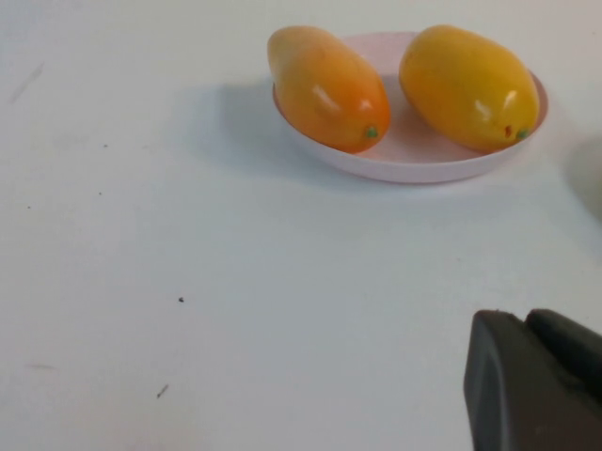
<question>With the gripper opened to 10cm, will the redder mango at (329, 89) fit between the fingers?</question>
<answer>Yes.</answer>
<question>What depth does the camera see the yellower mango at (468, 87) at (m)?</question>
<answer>I'd estimate 0.338m.</answer>
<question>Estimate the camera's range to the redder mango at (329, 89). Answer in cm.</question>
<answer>About 33.0cm.</answer>
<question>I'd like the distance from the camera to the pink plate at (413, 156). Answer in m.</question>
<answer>0.367m or so.</answer>
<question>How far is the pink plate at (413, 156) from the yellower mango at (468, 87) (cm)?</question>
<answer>Somewhere around 5.3cm.</answer>
